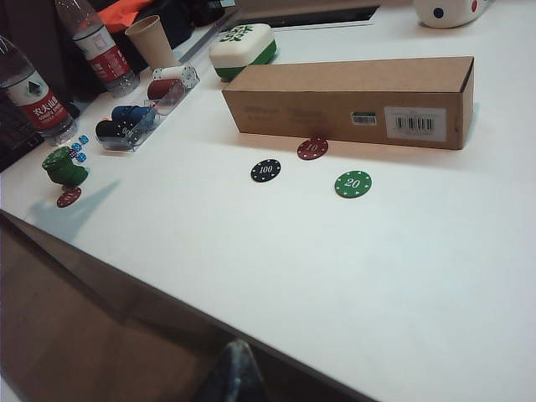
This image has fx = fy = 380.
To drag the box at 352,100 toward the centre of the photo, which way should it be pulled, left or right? left
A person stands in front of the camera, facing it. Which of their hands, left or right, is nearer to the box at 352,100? left
